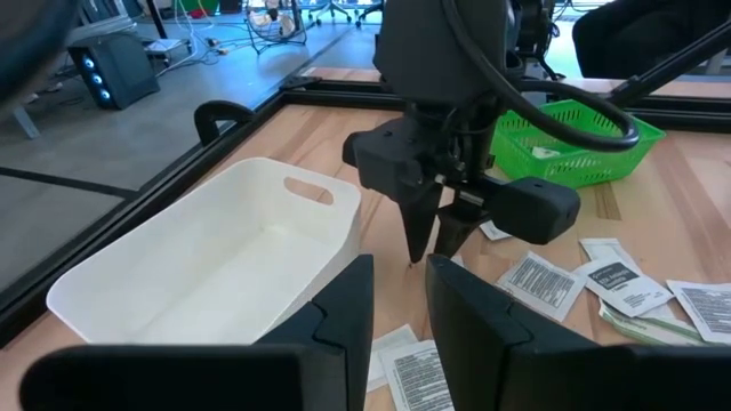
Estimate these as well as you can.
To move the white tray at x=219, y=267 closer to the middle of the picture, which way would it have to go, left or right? right
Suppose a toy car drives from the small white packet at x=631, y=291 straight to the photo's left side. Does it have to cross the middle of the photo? yes
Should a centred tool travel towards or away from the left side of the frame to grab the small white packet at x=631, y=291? away from
